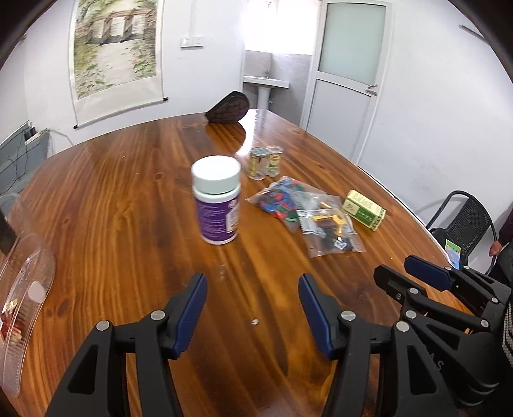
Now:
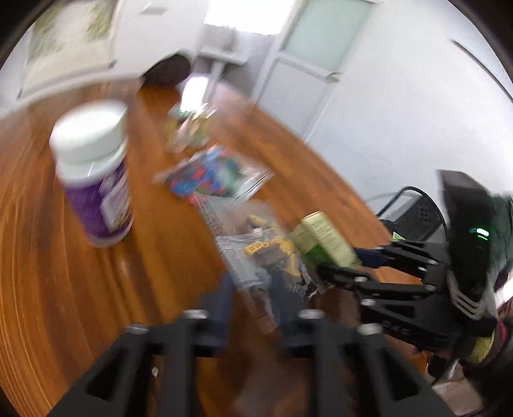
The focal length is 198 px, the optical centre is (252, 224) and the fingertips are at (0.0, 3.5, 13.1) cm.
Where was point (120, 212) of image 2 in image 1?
[234, 222]
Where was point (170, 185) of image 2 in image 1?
[260, 204]
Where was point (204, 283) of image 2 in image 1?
[292, 267]
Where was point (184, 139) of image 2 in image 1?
[263, 170]
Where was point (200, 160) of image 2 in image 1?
[277, 187]
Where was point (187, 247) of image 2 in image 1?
[277, 244]
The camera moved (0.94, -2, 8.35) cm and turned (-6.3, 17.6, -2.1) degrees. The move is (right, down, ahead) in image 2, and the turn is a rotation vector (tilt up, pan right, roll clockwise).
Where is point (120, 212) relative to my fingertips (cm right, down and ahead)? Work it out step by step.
In image 1: (234, 222)
Lens distortion: too large to triangulate
Depth ≈ 11.3 cm
Right of the camera ≈ -9.1 cm
Down from the camera ≈ -0.8 cm
From the fingertips = (right, down, depth) − fingertips = (-9.1, -0.8, 11.3) − (0.0, 3.5, 13.1) = (-9.1, -4.3, -1.8) cm
Between the fingers? no
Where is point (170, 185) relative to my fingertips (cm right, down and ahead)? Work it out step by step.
In image 1: (260, 204)
Lens distortion: too large to triangulate
Depth ≈ 17.5 cm
Right of the camera ≈ -7.9 cm
Down from the camera ≈ -3.7 cm
From the fingertips = (right, down, depth) − fingertips = (-7.9, -3.7, 17.5) − (0.0, 3.5, 13.1) = (-7.9, -7.2, 4.4) cm
Between the fingers? no
